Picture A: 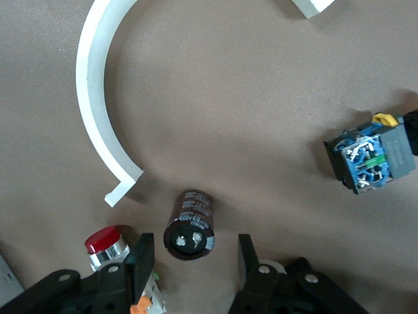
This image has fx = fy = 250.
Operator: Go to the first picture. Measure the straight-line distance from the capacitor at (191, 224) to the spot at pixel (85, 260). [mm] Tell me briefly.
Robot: Best guess: 116 millimetres.
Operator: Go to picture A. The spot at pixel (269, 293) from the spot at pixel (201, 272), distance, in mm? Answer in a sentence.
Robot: They're about 123 millimetres apart.
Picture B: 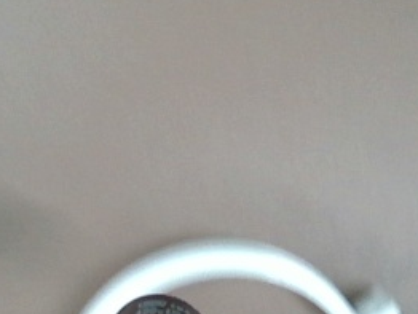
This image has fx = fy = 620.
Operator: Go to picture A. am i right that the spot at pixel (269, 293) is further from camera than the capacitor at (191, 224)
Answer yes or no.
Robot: No.
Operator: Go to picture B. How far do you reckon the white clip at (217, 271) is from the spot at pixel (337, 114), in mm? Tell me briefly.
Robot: 100 millimetres
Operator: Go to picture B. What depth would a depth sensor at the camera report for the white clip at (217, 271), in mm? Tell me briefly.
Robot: Estimated at 293 millimetres.
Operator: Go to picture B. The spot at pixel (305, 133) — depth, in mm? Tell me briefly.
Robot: 314 millimetres from the camera.
